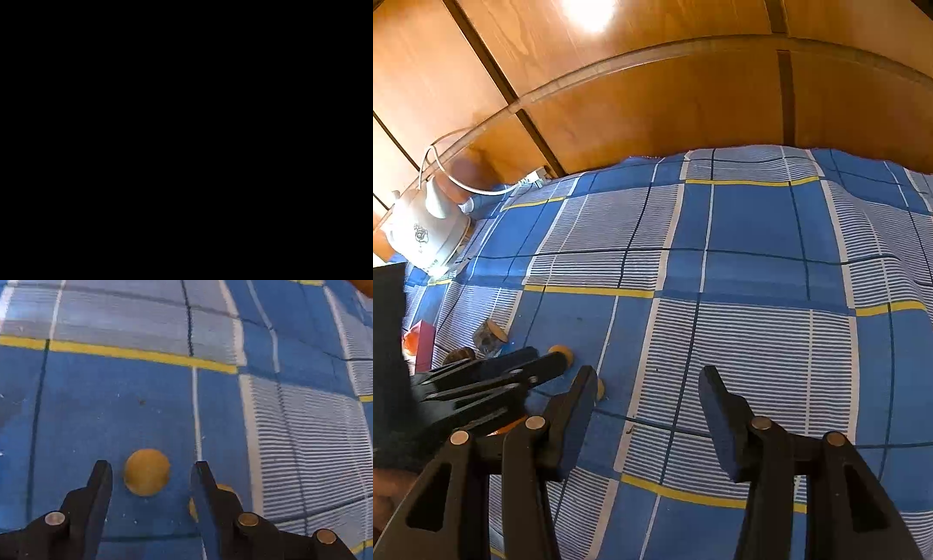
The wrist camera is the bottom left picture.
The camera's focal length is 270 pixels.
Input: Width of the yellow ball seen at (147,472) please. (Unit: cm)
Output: ~2.3cm
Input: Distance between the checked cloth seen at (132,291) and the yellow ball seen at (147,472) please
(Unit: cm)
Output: ~13.2cm
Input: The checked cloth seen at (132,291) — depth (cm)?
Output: ~18.9cm
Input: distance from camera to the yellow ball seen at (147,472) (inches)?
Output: ~5.0in
